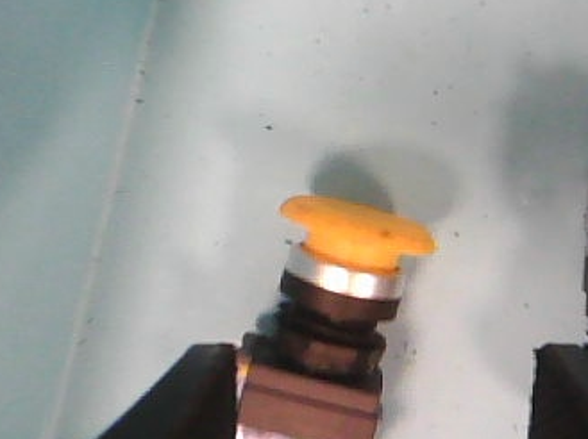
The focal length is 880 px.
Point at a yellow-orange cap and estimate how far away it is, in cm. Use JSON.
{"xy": [358, 236], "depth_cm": 19.8}
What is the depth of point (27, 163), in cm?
18.2
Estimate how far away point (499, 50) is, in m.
0.234
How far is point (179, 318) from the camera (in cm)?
23.2
